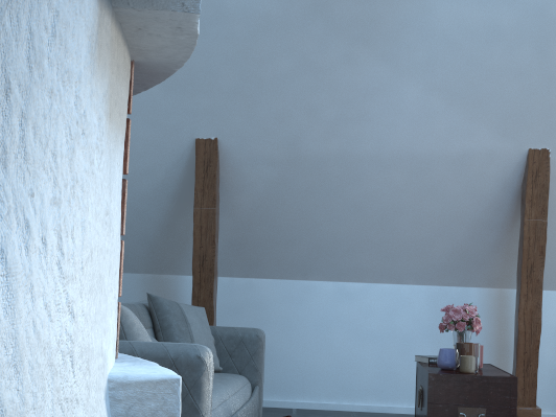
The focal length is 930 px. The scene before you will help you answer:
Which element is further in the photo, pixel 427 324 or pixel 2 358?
pixel 427 324

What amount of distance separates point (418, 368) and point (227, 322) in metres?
2.18

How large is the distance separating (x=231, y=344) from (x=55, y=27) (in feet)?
14.9

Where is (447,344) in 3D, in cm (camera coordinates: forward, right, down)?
(679, 125, 100)

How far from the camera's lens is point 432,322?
6.81 meters

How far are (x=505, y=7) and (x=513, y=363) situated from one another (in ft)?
7.84

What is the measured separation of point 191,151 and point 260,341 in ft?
4.60

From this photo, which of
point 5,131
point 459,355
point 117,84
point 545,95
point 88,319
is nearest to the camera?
point 5,131

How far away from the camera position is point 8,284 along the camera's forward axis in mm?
1290

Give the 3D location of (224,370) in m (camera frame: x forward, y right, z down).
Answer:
(5.87, -0.34, 1.03)

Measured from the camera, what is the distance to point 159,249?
6.88 meters

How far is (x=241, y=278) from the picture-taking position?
6963 millimetres

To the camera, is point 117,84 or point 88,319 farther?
point 117,84

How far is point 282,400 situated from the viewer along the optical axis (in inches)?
270

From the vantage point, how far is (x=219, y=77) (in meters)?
6.02

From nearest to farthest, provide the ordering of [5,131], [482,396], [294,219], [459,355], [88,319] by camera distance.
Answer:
[5,131] → [88,319] → [482,396] → [459,355] → [294,219]

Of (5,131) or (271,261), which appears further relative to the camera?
(271,261)

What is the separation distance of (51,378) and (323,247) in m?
5.39

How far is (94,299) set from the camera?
169 centimetres

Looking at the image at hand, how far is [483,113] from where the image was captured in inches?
235

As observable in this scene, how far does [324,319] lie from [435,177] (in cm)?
140

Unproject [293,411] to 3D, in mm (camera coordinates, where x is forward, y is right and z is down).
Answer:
(6660, 110, 1466)

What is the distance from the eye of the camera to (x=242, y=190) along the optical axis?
6506mm
